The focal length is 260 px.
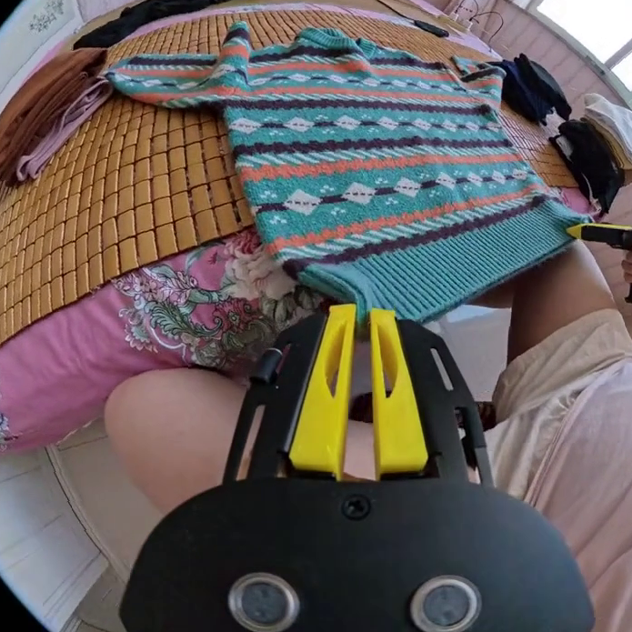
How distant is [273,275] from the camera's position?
27.1cm

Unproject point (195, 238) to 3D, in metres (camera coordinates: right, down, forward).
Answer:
(-0.142, -0.086, 0.275)

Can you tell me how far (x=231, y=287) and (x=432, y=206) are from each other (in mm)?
285

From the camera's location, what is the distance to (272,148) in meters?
0.291

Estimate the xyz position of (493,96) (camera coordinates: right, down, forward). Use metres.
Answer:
(0.427, -0.577, 0.396)

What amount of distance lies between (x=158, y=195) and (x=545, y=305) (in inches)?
22.22

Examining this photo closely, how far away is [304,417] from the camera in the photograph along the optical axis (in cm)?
7.5

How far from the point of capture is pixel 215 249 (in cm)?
27.7

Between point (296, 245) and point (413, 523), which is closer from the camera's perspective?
point (413, 523)

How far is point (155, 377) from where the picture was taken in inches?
10.00

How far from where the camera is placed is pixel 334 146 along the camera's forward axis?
313 millimetres

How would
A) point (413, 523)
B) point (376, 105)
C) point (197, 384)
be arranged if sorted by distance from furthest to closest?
point (376, 105), point (197, 384), point (413, 523)

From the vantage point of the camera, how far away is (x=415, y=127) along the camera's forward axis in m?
0.352

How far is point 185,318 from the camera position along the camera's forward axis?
0.265 meters

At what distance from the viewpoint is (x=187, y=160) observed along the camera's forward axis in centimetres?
29.1

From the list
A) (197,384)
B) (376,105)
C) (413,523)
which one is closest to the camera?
(413,523)

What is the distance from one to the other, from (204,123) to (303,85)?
0.582 feet

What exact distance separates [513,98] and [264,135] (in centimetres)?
84.6

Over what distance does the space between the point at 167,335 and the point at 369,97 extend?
494 millimetres

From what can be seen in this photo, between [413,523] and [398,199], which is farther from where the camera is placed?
[398,199]

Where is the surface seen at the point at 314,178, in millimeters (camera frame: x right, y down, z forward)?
(-8, -171, 295)

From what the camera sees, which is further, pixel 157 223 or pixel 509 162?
pixel 509 162

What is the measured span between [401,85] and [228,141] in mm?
399
